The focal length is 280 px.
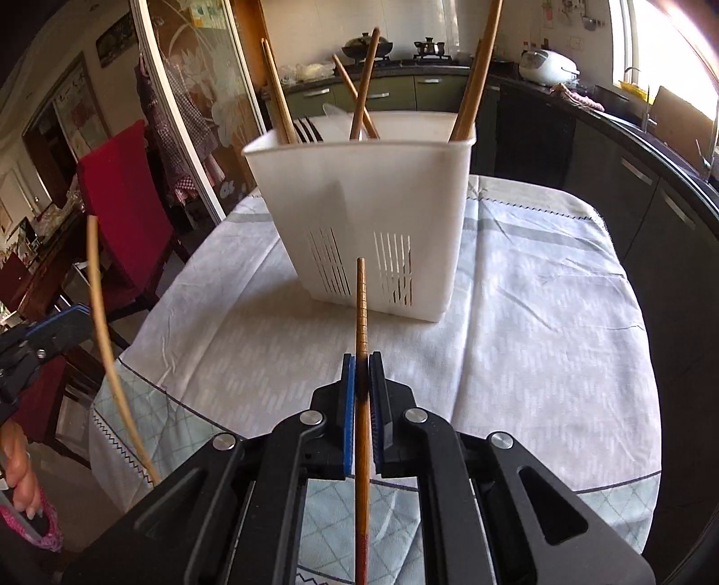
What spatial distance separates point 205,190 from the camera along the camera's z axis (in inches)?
29.99

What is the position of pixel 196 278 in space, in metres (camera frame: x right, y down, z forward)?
(-0.217, -0.025, 0.328)

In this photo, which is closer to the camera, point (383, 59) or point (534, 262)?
point (534, 262)

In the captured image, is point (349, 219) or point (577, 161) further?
point (577, 161)

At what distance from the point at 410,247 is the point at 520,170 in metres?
1.317

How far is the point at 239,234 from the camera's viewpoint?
37.3 centimetres

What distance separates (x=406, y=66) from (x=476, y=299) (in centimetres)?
160.5

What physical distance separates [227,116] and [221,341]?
44.78 inches

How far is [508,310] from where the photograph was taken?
225mm

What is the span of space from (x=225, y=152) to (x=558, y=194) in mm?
1124

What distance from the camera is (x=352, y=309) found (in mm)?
255

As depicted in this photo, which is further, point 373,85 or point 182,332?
point 373,85

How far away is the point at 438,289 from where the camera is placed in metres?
0.195

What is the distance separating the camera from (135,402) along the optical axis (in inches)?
8.55

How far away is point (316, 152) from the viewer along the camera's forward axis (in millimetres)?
134

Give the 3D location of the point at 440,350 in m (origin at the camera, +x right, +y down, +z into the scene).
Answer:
(0.067, 0.043, 0.214)

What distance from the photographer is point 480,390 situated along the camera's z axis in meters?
0.187

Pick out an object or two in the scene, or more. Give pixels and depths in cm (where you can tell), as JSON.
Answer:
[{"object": "darker brown chopstick", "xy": [361, 297]}, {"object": "utensil holder", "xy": [369, 225], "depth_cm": 16.8}, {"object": "red chair", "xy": [122, 189]}, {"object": "table", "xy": [539, 315], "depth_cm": 21.5}]
